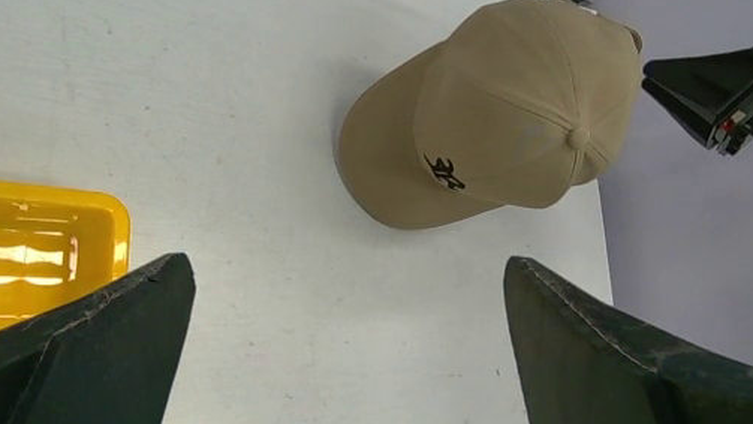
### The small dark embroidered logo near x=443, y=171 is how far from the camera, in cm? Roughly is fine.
That's 49 cm.

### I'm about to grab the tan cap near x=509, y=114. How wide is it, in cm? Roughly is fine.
It's about 16 cm across.

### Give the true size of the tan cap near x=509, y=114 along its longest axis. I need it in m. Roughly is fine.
Somewhere around 0.27 m.

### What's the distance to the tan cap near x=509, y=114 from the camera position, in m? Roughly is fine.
Looks like 0.43 m.

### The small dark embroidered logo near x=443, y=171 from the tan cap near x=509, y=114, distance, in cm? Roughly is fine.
Straight line: 8 cm.

